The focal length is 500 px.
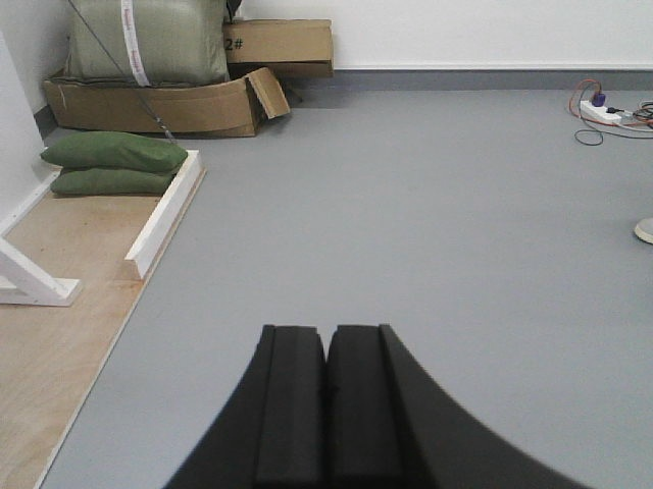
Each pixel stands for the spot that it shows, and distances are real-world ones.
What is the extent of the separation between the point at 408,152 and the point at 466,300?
0.885 metres

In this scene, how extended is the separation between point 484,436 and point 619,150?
2.344m

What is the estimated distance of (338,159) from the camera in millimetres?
2092

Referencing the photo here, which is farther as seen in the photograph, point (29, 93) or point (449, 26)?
point (449, 26)

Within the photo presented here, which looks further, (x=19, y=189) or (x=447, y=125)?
(x=447, y=125)

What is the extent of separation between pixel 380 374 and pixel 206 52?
2143mm

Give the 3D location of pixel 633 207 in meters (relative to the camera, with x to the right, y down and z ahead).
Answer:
(1.062, -0.068, 1.758)

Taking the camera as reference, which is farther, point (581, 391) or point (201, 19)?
point (201, 19)

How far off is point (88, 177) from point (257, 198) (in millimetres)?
610

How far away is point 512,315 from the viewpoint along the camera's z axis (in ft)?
4.459

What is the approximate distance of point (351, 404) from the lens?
0.114 meters

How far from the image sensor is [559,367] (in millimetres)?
1218

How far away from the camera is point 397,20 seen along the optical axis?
8.157ft

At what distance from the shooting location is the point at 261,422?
10.5 cm

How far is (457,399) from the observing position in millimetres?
1150

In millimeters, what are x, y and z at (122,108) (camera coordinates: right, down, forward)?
(-879, -516, 2206)

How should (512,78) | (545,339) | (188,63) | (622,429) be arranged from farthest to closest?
(512,78), (188,63), (545,339), (622,429)

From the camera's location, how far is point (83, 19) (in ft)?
6.264

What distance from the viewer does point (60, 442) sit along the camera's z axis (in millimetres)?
1083

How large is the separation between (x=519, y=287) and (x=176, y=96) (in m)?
1.548

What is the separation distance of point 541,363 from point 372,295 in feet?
1.501

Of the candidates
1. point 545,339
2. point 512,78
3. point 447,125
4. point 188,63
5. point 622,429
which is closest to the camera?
point 622,429

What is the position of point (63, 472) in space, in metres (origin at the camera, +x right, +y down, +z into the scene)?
(-0.535, 0.504, 1.039)
